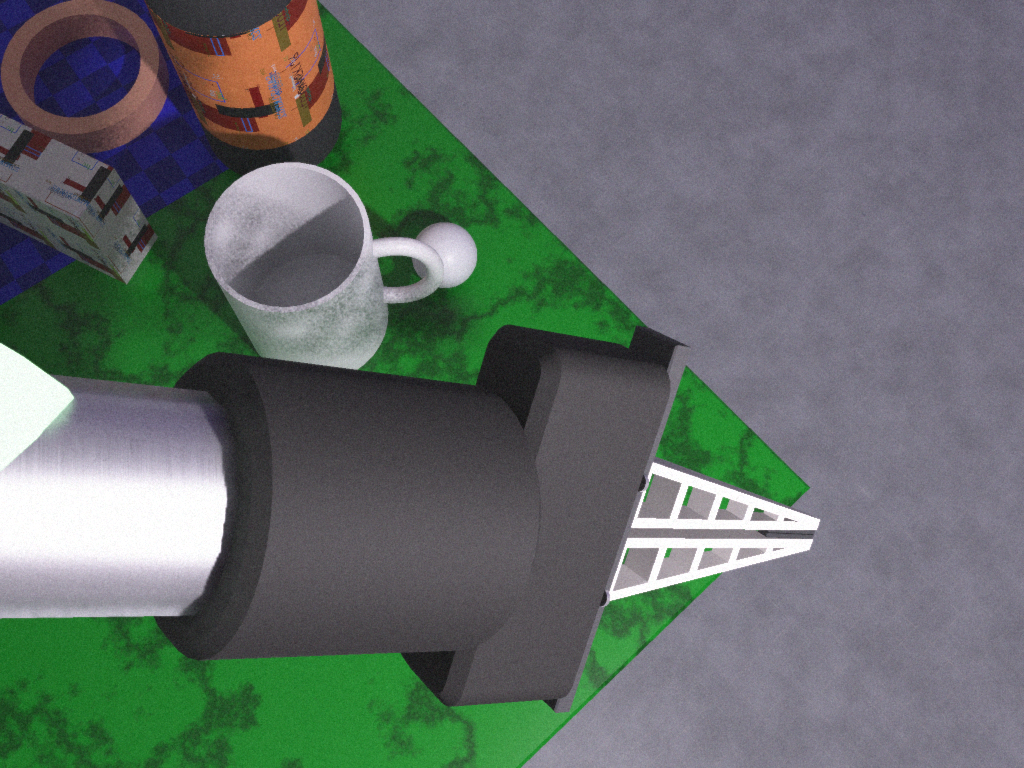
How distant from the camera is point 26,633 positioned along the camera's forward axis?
647mm

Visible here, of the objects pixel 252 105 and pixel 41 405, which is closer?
pixel 41 405

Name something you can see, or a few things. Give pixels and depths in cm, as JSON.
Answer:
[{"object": "ball", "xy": [451, 252], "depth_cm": 68.3}]

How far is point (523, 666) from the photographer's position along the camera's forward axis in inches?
11.87

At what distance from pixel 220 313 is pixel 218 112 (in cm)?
12.2

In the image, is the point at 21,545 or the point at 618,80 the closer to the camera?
the point at 21,545

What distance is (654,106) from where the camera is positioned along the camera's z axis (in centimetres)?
175.4

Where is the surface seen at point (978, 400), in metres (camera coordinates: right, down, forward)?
(0.652, 0.023, 1.616)

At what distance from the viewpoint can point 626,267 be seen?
1670 millimetres

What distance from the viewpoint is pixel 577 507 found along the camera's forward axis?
29.3 cm

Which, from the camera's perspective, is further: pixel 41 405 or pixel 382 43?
pixel 382 43

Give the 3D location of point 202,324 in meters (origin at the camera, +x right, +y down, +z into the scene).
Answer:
(-0.189, -0.036, 0.706)

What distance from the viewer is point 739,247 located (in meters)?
1.683

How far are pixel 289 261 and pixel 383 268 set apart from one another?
0.190 ft

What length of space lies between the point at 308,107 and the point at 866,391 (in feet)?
3.719

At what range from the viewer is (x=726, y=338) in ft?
5.376

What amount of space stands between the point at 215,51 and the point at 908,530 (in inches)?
48.58

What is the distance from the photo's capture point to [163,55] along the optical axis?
2.508 ft
